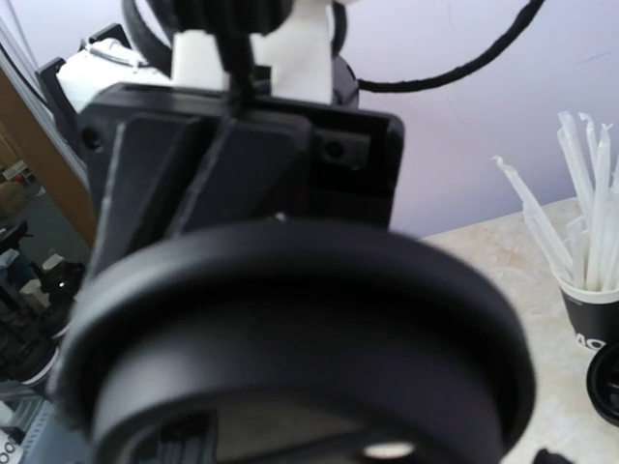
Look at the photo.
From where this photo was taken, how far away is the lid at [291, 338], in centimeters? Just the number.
5.9

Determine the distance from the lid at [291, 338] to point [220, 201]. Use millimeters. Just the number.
53

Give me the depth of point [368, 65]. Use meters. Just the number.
0.636

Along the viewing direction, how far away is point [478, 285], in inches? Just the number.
2.5

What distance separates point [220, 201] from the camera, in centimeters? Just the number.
10.6

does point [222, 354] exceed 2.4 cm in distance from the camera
yes

